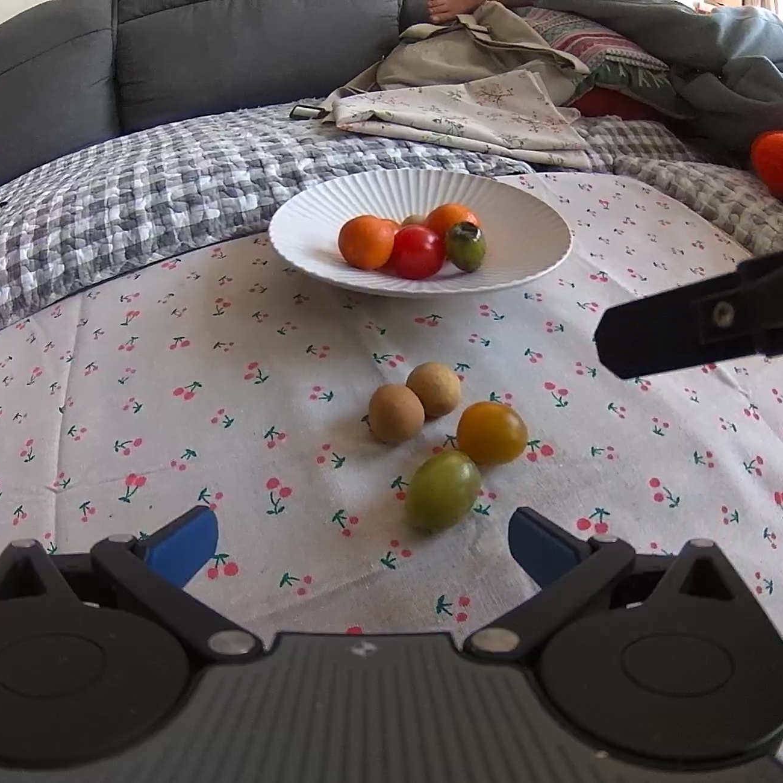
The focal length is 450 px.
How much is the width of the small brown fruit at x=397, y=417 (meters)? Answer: Around 0.026 meters
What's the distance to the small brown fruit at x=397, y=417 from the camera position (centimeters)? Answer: Around 20.4 centimeters
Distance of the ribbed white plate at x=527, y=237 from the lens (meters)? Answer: Around 0.303 meters
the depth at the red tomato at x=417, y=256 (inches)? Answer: Around 11.3 inches
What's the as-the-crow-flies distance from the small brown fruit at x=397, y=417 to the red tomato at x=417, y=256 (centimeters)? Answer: Around 13.5 centimeters
